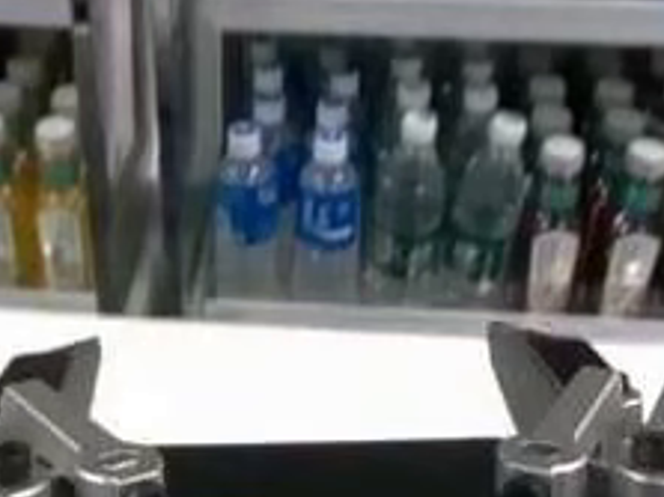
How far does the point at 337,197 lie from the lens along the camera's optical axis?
37.09 inches

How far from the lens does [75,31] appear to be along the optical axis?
75.7 cm

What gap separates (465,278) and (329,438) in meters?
0.673

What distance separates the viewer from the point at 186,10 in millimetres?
824

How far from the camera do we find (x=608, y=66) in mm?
1079

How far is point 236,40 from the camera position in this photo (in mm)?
1034

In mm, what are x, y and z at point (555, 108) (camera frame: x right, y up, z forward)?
(225, 143, 992)

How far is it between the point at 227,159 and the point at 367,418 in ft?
2.028

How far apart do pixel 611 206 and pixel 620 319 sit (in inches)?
4.60

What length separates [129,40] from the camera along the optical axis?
2.433ft

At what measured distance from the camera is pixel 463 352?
372mm

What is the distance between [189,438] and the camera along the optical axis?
330mm

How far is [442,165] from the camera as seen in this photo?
0.955 metres

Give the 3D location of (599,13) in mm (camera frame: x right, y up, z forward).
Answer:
(229, 202, 832)

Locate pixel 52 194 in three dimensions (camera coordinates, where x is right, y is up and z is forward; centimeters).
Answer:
(-28.1, 5.4, 96.3)
